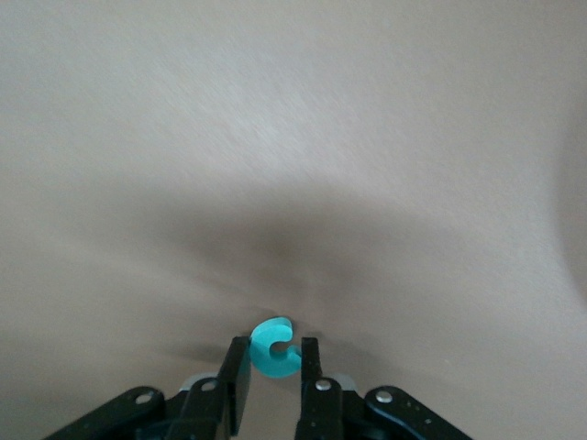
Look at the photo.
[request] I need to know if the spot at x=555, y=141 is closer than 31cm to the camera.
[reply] yep
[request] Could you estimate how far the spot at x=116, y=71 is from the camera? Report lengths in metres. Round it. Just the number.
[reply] 0.15
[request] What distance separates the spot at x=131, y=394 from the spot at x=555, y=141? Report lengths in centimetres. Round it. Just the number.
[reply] 20
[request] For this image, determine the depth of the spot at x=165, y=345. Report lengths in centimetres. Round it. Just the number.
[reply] 17
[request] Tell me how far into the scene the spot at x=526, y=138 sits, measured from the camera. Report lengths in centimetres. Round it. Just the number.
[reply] 16
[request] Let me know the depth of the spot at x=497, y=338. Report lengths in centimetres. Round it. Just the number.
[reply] 18
